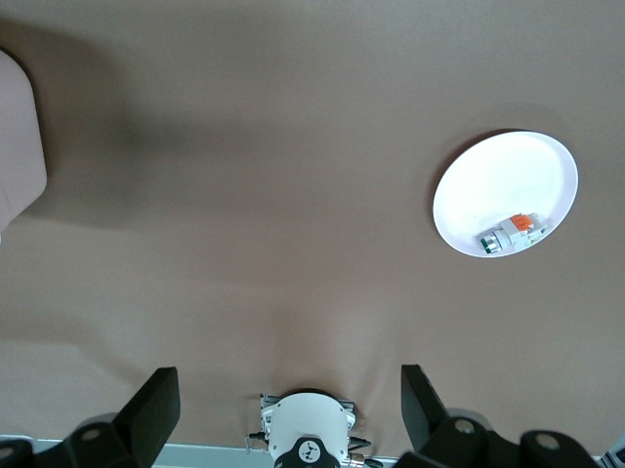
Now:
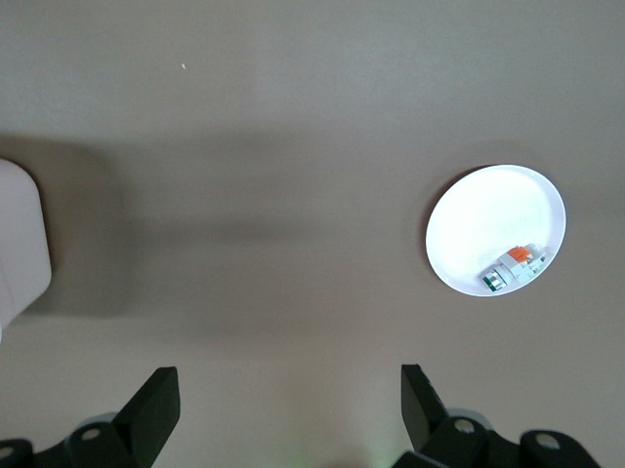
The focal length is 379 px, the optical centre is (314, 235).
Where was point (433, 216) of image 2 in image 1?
[446, 175]
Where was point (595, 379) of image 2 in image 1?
[556, 340]
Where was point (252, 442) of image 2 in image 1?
[236, 355]
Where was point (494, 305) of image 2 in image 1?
[486, 266]
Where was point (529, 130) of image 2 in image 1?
[566, 97]
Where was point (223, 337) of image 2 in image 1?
[218, 261]
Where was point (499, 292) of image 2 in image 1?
[493, 255]
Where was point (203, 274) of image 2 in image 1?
[205, 198]
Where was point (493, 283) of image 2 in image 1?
[490, 246]
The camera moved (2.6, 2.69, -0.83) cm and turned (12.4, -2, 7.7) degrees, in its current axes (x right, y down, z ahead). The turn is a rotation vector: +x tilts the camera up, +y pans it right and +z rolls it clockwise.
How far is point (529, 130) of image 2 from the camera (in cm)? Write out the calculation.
Match in image 1: (566, 97)
Lens distortion: small
Without the rotation = (566, 97) rotated by (-12.4, 2, -7.7) degrees = (554, 151)
Shift in x = 554 - 529 = 25 px
Pixels from centre = 554 - 314 = 240 px
Depth = (focal length × move right - pixels from centre × move ahead) / shift = (379 × 2.6 - 240 × (-0.83)) / 25 = (985.4 - (-199.2)) / 25 = 1184.6 / 25 = 47.4 cm
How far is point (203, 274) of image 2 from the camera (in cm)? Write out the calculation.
Match in image 1: (205, 198)
Lens distortion: small
Without the rotation = (205, 198) rotated by (-12.4, 2, -7.7) degrees = (220, 294)
Shift in y = 294 - 274 = 20 px
Pixels from centre = 294 - 235 = 59 px
Depth = (focal length × move down - pixels from centre × move ahead) / shift = (379 × 2.69 - 59 × (-0.83)) / 20 = (1019.51 - (-48.97)) / 20 = 1068.48 / 20 = 53.4 cm
